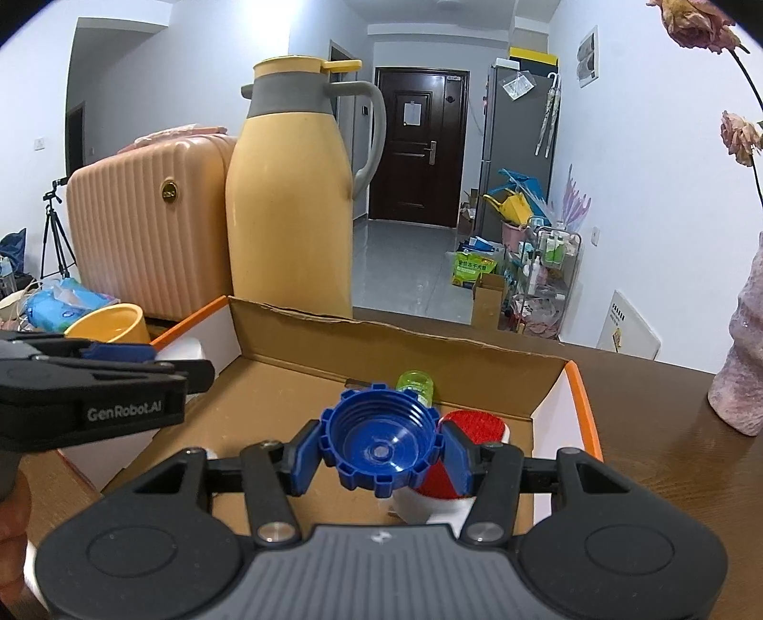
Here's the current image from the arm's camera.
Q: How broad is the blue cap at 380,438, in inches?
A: 1.8 in
